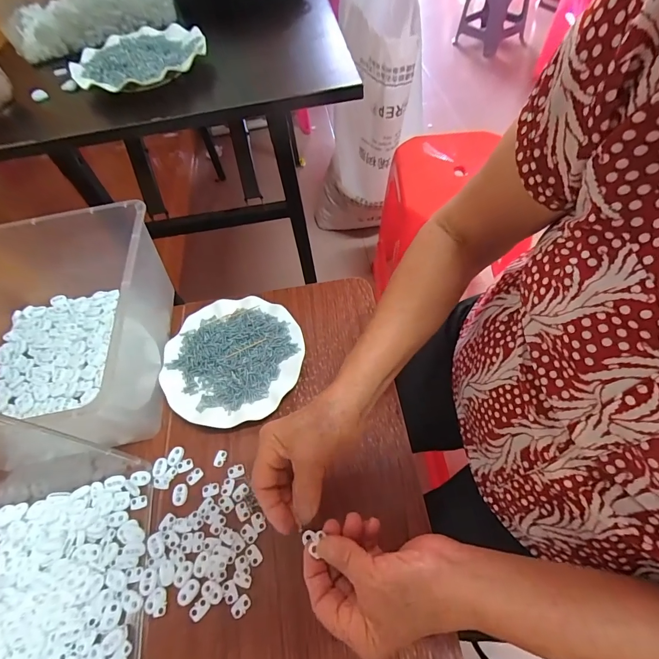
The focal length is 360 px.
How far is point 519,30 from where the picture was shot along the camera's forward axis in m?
2.030

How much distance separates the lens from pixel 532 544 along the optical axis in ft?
1.067

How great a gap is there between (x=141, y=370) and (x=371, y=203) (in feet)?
3.003

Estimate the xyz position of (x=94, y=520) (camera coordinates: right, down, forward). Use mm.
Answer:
(-248, 202, 382)

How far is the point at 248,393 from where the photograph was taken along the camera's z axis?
45.2 centimetres

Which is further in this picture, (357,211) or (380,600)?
(357,211)

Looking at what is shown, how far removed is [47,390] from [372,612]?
0.496 metres

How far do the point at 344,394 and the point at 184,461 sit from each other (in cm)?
24.3

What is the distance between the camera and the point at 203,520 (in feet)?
1.274

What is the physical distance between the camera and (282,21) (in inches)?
28.95

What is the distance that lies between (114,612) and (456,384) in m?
0.407

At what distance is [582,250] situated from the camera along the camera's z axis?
0.217 m

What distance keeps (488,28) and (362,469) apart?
98.94 inches

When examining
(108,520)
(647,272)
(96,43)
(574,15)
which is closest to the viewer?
(647,272)

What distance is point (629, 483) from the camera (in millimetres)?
225

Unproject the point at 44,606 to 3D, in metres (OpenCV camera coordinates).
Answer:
(-0.267, 0.260, 0.338)

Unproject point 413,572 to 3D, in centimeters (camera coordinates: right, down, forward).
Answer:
(5.4, 15.6, 23.2)

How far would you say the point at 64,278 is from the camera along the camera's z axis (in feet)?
1.998

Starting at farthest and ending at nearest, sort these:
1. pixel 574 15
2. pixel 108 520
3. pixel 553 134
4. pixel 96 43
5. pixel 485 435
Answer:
pixel 574 15
pixel 96 43
pixel 108 520
pixel 485 435
pixel 553 134

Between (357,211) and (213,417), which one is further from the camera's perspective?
(357,211)

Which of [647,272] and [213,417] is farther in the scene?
[213,417]

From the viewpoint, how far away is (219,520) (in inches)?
15.21

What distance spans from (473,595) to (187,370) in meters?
0.389
